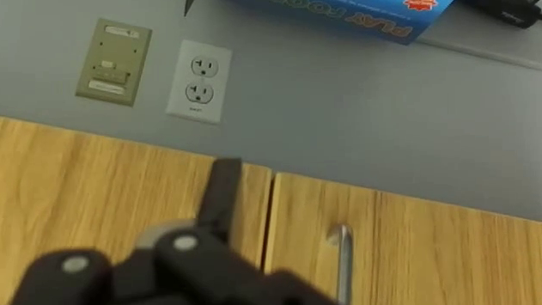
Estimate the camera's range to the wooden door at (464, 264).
Looks like 39.2 centimeters.
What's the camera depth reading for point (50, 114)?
Its depth is about 75.3 centimeters.
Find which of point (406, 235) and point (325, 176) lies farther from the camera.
Point (325, 176) is the farther one.
